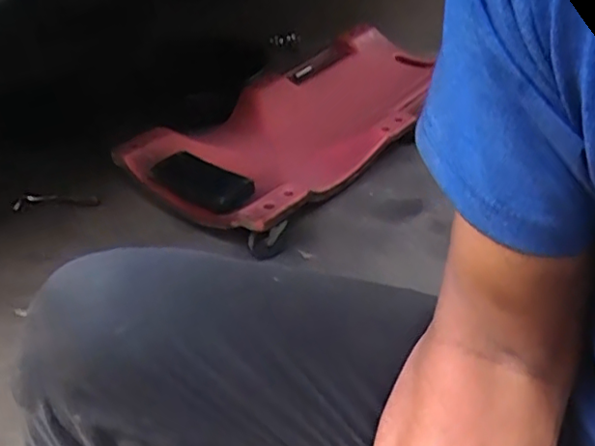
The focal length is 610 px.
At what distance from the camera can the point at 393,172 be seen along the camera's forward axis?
49.46 inches

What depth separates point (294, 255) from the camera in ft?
3.604

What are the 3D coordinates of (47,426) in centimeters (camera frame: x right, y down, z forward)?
(-15.1, 12.3, 36.9)

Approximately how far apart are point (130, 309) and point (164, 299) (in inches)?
0.77

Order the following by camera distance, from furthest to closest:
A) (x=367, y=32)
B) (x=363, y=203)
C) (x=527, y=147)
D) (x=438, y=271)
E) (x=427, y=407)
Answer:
(x=367, y=32), (x=363, y=203), (x=438, y=271), (x=427, y=407), (x=527, y=147)

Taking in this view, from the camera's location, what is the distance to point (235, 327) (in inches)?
13.84

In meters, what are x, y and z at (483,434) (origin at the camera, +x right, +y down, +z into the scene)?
(0.095, 0.108, 0.312)

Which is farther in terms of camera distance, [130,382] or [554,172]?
[130,382]

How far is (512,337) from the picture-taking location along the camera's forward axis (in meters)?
0.320

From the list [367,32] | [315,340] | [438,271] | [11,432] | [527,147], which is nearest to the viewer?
[527,147]

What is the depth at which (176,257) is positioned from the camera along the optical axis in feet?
1.248

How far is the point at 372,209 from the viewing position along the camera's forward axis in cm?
119.2

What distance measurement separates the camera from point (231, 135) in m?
1.308

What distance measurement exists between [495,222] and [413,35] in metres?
1.521

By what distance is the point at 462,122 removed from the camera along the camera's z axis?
0.293 m

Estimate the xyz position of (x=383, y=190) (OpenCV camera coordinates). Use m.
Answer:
(0.173, -0.065, 1.224)

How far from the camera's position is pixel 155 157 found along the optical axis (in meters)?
1.206

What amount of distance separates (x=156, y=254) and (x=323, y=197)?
824mm

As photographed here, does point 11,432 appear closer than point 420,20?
Yes

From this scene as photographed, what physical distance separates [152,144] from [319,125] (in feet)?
1.206

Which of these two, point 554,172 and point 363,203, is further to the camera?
point 363,203

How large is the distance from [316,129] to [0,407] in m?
0.811

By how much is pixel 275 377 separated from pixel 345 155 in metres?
0.956
